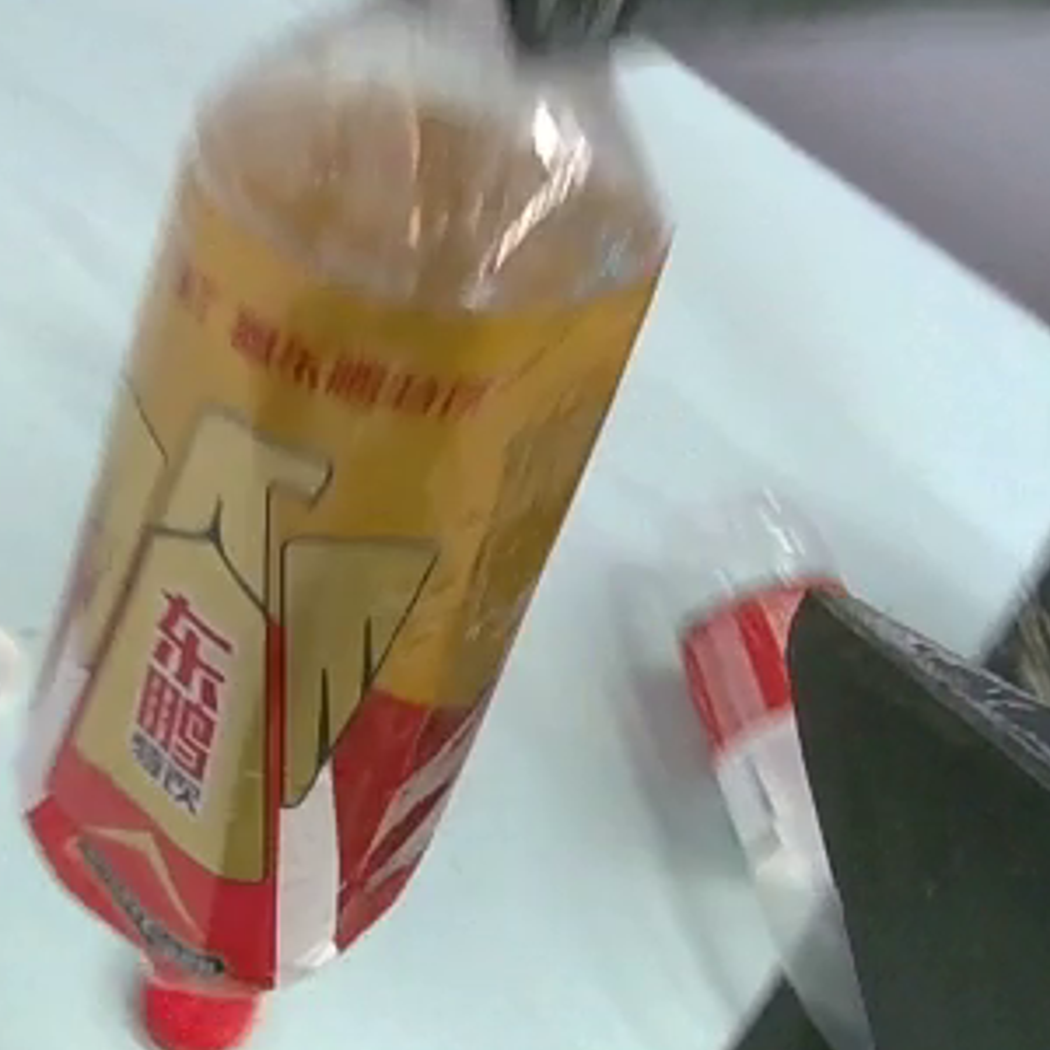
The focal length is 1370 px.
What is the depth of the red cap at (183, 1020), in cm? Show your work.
Real size ≈ 2.9 cm
Opposite edges: (140, 1012), (246, 1034)
Size in the image = √((246 - 140)² + (1034 - 1012)²) = 108 px
Depth = focal length · real size / size in the image = 1370 · 2.9 / 108 = 36.8 cm
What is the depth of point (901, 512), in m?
0.60
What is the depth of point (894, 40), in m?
0.77
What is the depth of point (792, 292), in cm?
67.8
